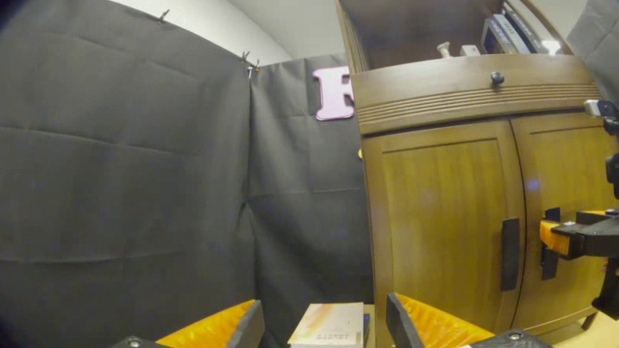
A string stretched from the wooden shoe cabinet at (449, 222) to the round knob at (495, 78) would measure 29.3 centimeters.
The round knob at (495, 78) lies at roughly 31.0 centimeters from the camera.
The distance from the camera to the wooden shoe cabinet at (449, 222) is 34.3 centimeters.
Along the camera's viewing axis, the spot at (260, 280) is 102.5 centimeters out.
From where the picture was taken, the spot at (402, 289) is about 36.0 centimeters away.
